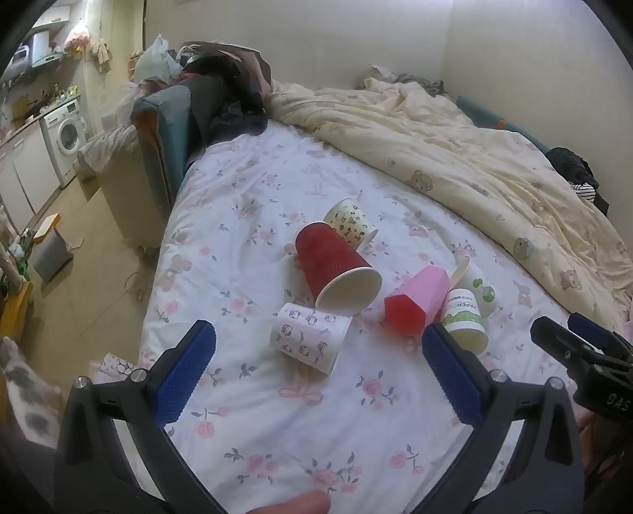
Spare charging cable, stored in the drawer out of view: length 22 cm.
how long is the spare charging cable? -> 22 cm
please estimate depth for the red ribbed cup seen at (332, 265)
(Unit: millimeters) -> 270
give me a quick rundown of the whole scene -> Several paper cups are lying in a loose group on a bed with a floral sheet, with a cream blanket bunched up along the far side. Gripper jaws with blue pads reach in from the bottom and right. A kitchen area with a washing machine is visible at the left.
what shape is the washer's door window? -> round
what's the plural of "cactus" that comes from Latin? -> cacti
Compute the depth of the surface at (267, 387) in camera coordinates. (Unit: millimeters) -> 230
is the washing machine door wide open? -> No, the washing machine's round door looks closed.
